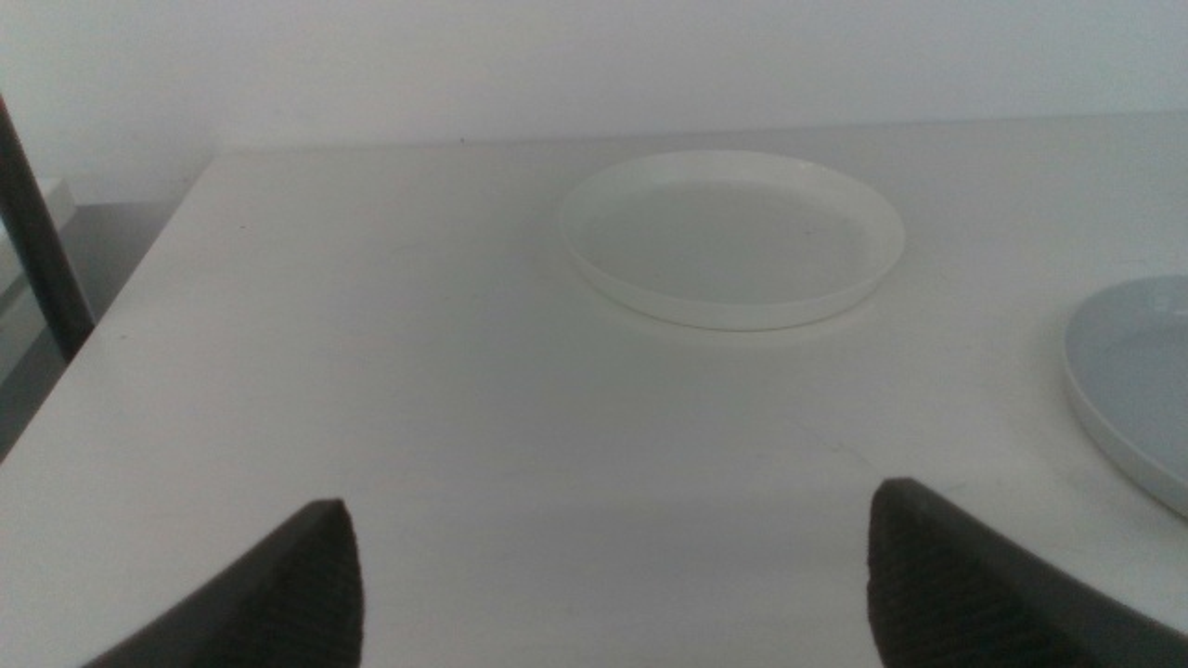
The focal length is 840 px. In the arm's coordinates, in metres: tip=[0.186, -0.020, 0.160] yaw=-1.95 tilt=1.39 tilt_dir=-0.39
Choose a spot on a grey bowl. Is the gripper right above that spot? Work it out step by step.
Grey bowl: at (1135, 379)
Where the gripper would land: below the image
Gap right in the image ≈ 0.234 m
Gap up in the image ≈ 0.208 m
Image right, in the arm's axes = (cos(yaw), sin(yaw)) = (cos(-1.95), sin(-1.95)) = (-0.370, -0.929)
Image up, in the arm's axes = (-sin(yaw), cos(yaw)) = (0.929, -0.370)
Move = gap right · image right + gap up · image up = 0.234 · (-0.370, -0.929) + 0.208 · (0.929, -0.370) = (0.107, -0.294) m
Target = tip + move = (0.186, -0.020) + (0.107, -0.294) = (0.293, -0.314) m
Length of the move = √(0.107² + (-0.294)²) = 0.313 m
Lined up (within 0.02 m)? 0.313 ≥ 0.02, so no
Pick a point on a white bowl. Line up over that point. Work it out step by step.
White bowl: at (732, 236)
Where the gripper would land: below the image
Gap right in the image ≈ 0.081 m
Gap up in the image ≈ 0.351 m
Image right, in the arm's axes = (cos(yaw), sin(yaw)) = (cos(-1.95), sin(-1.95)) = (-0.370, -0.929)
Image up, in the arm's axes = (-sin(yaw), cos(yaw)) = (0.929, -0.370)
Move = gap right · image right + gap up · image up = 0.081 · (-0.370, -0.929) + 0.351 · (0.929, -0.370) = (0.296, -0.205) m
Target = tip + move = (0.186, -0.020) + (0.296, -0.205) = (0.482, -0.225) m
Length of the move = √(0.296² + (-0.205)²) = 0.360 m
Lined up before moving (within 0.02 m)? 0.360 ≥ 0.02, so no
